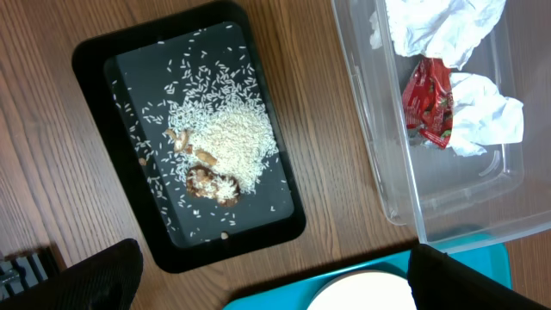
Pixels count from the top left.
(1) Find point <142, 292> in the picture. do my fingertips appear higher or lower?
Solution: The fingertips are higher in the picture.
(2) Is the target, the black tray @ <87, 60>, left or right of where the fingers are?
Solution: Hmm, left.
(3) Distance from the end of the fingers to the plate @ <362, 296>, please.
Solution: About 35.7 cm straight-line.
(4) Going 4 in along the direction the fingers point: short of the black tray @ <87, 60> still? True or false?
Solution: True
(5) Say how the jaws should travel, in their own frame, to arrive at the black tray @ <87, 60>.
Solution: Move the gripper 19.9 cm left, 3.4 cm up and 23.3 cm forward.
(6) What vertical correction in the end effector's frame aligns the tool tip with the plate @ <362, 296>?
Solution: The gripper's vertical error to the plate @ <362, 296>, expressed in its own frame, is 27.6 cm down.
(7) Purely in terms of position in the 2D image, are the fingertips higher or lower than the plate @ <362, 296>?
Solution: In the 2D image, the fingertips appear higher than the plate @ <362, 296>.
